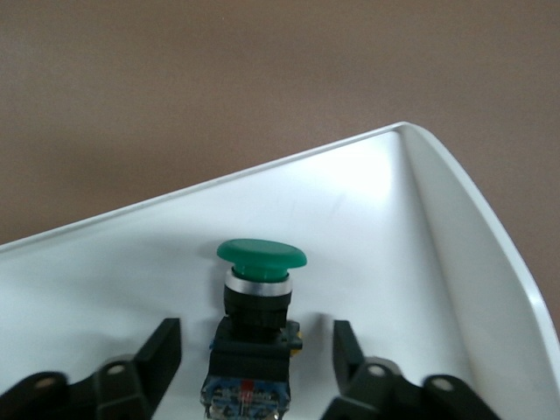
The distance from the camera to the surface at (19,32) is 23 cm.
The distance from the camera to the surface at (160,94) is 23 cm.
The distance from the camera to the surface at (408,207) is 19 cm.
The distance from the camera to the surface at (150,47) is 23 cm.
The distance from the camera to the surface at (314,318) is 19 cm.
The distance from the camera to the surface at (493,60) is 24 cm.
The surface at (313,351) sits 19 cm from the camera.
